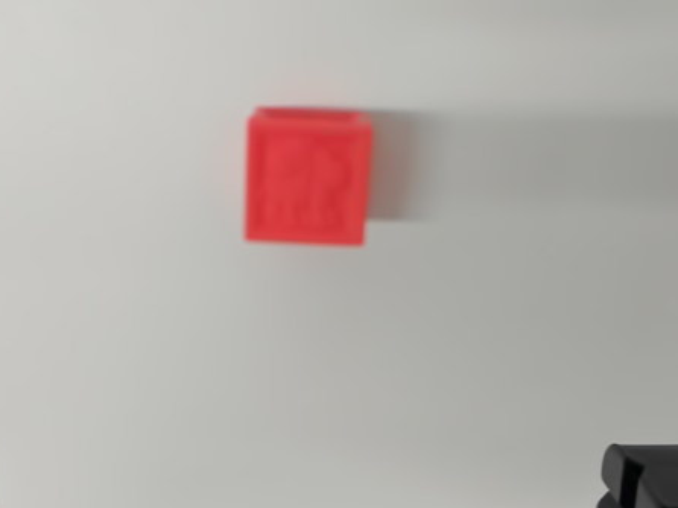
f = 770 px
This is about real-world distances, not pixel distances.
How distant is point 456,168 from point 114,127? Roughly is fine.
7 inches
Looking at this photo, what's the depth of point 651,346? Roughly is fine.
16 inches
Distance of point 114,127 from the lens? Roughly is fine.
15 inches
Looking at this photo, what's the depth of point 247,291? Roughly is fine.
16 inches
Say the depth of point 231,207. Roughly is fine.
15 inches
